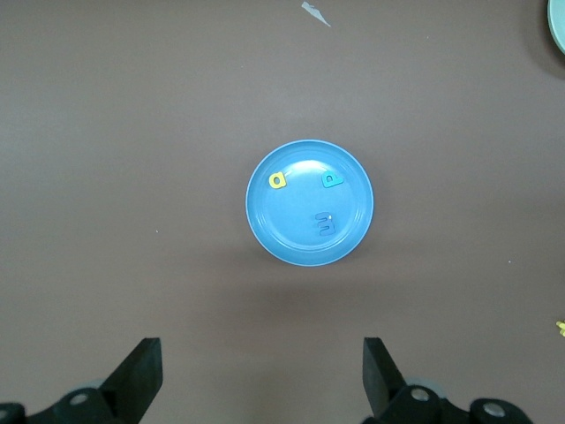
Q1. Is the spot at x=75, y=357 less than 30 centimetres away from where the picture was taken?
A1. no

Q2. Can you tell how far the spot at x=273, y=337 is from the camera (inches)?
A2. That's 23.2 inches.

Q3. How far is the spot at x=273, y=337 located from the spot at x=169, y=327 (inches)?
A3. Looks like 7.2 inches.

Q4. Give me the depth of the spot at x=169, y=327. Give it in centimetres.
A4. It's roughly 59.8 centimetres from the lens.

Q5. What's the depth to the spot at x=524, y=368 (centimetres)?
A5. It's about 57.0 centimetres away.

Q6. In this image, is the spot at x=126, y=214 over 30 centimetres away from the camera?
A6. yes

